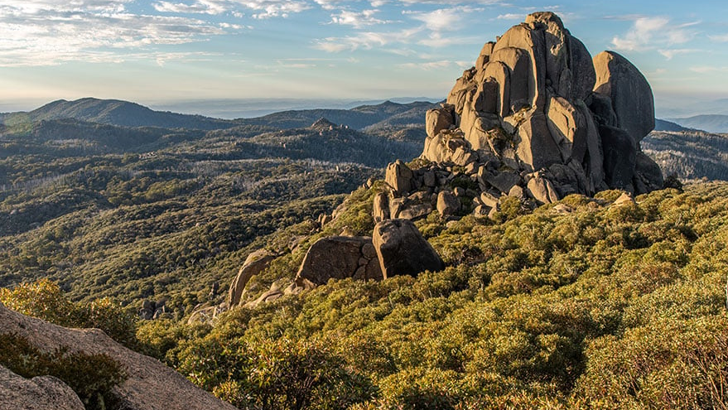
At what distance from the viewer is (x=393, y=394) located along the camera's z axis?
13098 mm

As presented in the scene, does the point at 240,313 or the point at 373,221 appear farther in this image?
the point at 373,221

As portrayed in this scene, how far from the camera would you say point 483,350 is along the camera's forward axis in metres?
17.9

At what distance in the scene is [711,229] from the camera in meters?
31.3

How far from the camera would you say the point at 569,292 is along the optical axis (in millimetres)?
25938

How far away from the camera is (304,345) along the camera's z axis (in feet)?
46.6

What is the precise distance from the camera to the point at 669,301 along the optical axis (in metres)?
18.7

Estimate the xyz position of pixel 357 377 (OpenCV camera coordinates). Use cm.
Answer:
(-22, 635, 1563)

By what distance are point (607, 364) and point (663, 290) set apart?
318 inches

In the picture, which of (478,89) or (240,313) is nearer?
(240,313)

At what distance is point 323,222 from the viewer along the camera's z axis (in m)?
70.8

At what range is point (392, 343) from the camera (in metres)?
22.1

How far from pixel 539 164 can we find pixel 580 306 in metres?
41.2

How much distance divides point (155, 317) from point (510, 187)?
54017 millimetres

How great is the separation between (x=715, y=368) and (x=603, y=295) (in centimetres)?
1221

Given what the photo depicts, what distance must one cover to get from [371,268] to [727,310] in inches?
1074

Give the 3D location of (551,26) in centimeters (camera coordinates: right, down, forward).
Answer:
(3081, -2923, 6830)

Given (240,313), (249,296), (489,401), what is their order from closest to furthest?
(489,401), (240,313), (249,296)

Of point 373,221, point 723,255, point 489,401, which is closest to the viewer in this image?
point 489,401

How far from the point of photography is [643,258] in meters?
28.5

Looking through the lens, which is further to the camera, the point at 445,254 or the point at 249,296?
the point at 249,296

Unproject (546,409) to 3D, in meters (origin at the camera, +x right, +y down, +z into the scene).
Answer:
(4.54, 5.09, 10.39)

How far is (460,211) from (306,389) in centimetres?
4370
